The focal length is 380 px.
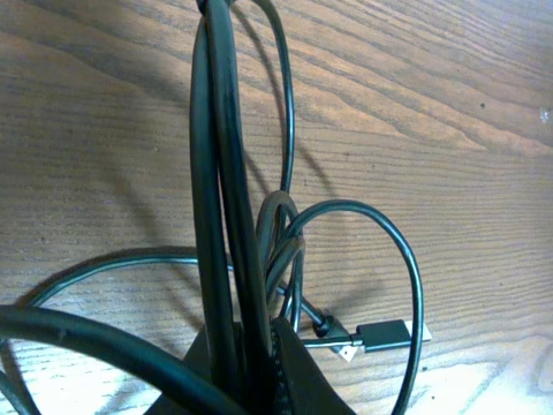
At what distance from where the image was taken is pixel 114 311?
160 mm

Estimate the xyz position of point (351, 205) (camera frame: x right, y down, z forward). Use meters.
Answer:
(0.045, -0.001, 0.230)

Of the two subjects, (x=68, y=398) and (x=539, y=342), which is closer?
(x=68, y=398)

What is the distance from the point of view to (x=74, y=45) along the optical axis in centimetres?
15.4

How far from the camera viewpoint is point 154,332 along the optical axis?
17.0 centimetres

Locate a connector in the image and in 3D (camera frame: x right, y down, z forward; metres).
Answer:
(384,338), at (0.065, 0.079, 0.232)

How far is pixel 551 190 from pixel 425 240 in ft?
0.680

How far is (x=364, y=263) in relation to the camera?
0.246m

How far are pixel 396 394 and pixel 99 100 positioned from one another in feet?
0.842

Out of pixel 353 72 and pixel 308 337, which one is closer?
pixel 308 337

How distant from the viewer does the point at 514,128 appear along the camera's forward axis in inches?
14.16

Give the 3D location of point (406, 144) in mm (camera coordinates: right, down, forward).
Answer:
(91, -45, 273)

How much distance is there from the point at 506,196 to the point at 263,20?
26.9cm

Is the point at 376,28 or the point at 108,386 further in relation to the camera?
the point at 376,28

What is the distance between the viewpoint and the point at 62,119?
0.495ft

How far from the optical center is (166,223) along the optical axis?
0.174m

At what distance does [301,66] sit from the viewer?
223mm

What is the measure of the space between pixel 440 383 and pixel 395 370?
53 mm
